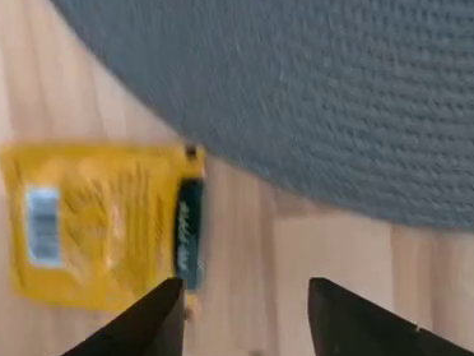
Prompt: If someone looks at this photo as it is, which side, left or right, should they search for the barcode?
Response: left

Prompt: Where would you grab the barcode, its left or right side, to pull it in toward the middle of the image?
Response: right

